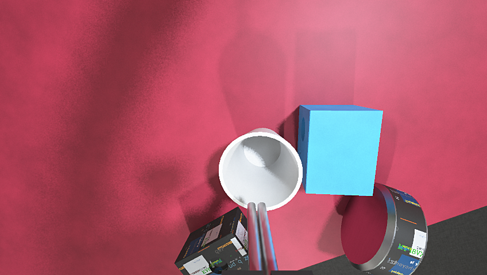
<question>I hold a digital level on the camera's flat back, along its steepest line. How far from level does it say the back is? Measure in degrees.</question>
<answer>14°</answer>
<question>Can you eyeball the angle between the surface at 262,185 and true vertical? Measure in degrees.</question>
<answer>8°</answer>
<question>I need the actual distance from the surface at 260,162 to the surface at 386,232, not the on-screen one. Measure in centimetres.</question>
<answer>13.3 cm</answer>
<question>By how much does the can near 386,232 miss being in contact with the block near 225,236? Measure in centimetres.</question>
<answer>9.0 cm</answer>
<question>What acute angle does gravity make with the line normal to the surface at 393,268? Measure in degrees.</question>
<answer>16°</answer>
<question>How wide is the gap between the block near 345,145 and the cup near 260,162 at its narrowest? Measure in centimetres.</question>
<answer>0.7 cm</answer>
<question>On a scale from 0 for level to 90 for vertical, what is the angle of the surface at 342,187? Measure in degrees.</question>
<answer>0°</answer>
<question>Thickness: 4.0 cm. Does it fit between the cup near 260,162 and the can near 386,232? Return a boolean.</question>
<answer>true</answer>
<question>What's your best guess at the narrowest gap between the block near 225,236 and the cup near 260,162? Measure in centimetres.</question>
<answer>5.0 cm</answer>
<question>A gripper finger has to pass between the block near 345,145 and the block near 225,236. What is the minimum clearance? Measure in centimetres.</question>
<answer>8.7 cm</answer>
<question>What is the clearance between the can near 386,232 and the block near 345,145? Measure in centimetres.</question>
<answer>1.5 cm</answer>
